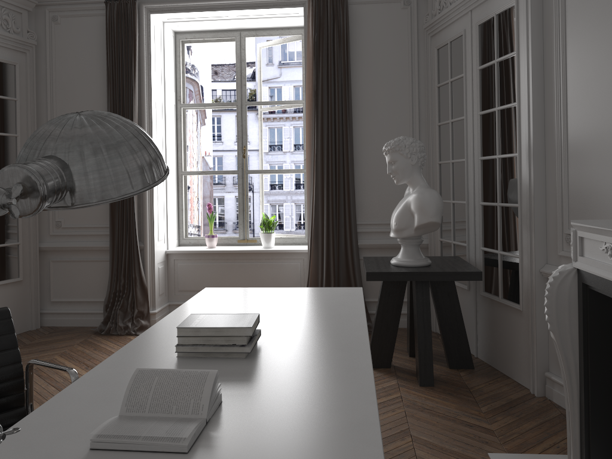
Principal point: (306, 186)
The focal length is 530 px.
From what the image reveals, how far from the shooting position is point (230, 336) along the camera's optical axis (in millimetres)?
1779

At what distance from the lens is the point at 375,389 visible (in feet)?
4.87

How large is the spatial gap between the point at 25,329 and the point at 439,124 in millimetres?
4241

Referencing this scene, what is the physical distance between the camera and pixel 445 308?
12.4 feet

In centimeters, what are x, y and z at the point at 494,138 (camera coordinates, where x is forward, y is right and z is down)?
(372, 133, -34)

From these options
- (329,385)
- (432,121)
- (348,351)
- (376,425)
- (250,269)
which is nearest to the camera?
(376,425)

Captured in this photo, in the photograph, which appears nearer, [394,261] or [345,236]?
[394,261]

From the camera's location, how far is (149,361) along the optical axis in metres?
1.76

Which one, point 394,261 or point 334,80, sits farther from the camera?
point 334,80

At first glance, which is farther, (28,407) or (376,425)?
(28,407)

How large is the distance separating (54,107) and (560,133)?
4472 millimetres

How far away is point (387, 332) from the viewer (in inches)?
150

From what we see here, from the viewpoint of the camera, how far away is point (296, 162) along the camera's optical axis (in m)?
8.54

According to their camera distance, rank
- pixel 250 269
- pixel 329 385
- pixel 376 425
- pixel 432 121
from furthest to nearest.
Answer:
pixel 250 269 > pixel 432 121 > pixel 329 385 > pixel 376 425

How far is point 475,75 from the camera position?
3.96 metres

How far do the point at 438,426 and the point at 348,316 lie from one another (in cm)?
107

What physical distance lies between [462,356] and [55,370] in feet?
9.73

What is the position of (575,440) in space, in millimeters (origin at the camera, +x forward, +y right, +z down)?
(2354, 1200, 1130)

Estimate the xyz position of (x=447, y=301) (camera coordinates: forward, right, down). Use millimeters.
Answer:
(3766, 1008, 819)

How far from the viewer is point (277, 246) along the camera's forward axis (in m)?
5.56

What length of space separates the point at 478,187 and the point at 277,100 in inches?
203

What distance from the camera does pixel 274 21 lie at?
5.43 metres

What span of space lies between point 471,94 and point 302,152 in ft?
15.4
